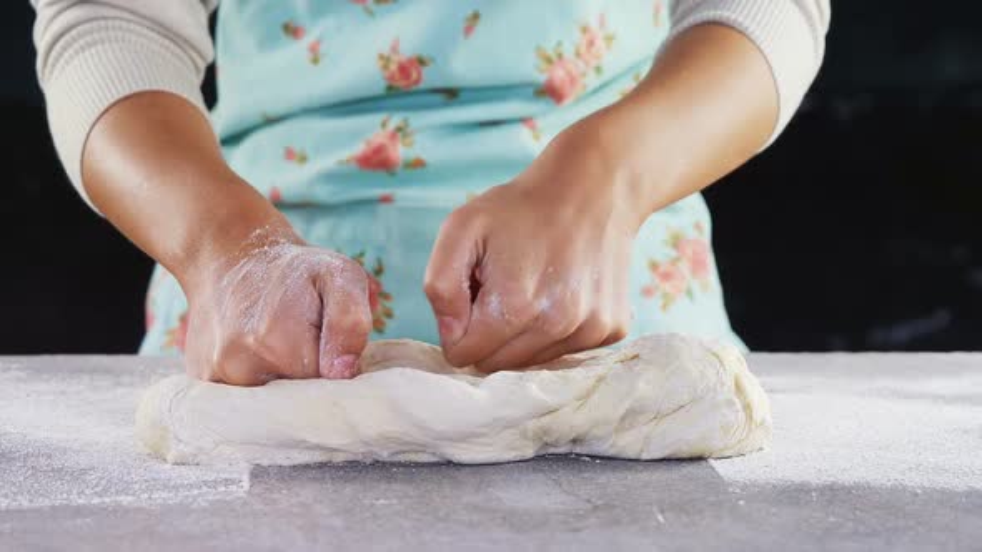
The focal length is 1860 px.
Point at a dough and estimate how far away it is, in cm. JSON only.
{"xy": [471, 409], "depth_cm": 92.9}
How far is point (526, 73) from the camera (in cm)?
123.0
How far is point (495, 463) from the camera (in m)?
0.940
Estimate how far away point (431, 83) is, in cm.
122.2
